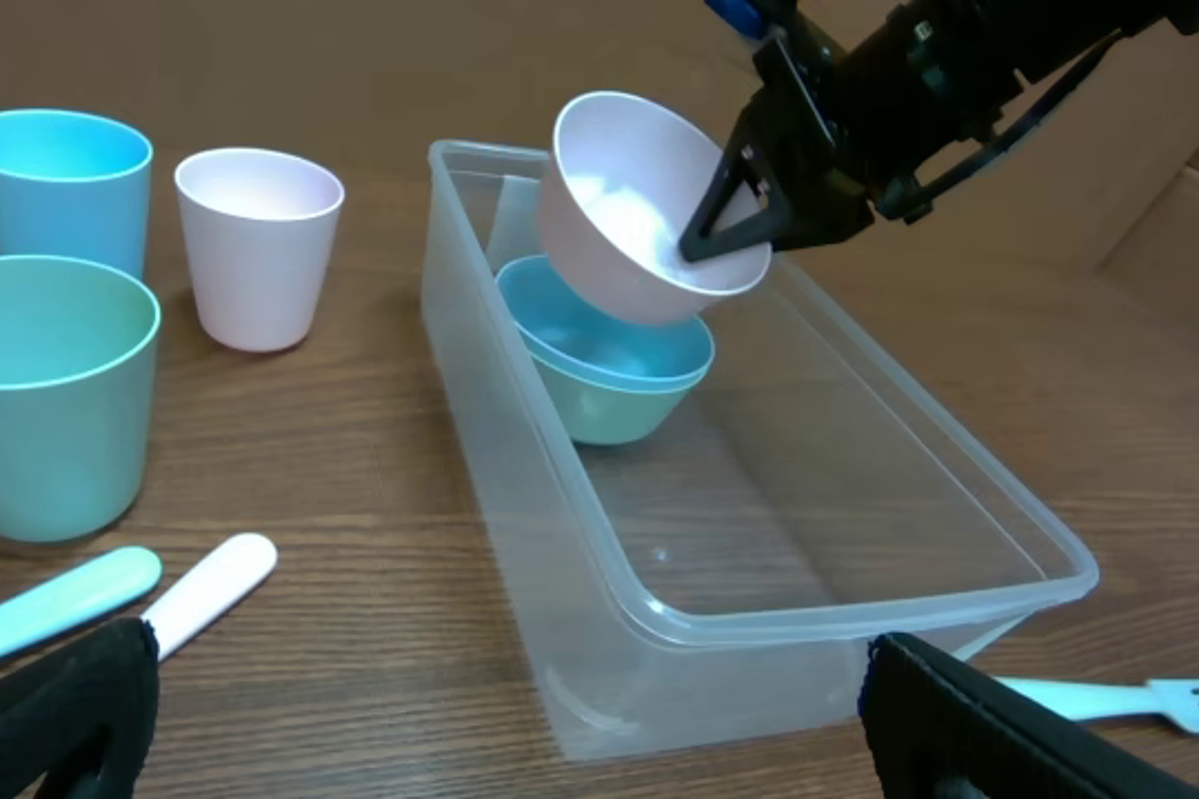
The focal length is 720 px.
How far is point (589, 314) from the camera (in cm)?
40.9
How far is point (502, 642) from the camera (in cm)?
27.9
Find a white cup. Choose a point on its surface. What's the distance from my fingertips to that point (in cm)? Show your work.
Where the fingertips would meet: pixel (508, 657), depth ≈ 9.5 cm
White cup: pixel (258, 198), depth ≈ 37.1 cm
Ahead = object depth - fingertip depth = 37.1 - 9.5 = 27.6 cm
Right of the fingertips ≈ -13.2 cm
Down from the fingertips ≈ -13.9 cm
Total distance = √(ahead² + right² + down²) = √(27.6² + (-13.2)² + (-13.9)²) = 33.6 cm
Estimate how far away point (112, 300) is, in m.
0.261
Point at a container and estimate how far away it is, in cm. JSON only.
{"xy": [807, 522], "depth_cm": 37.0}
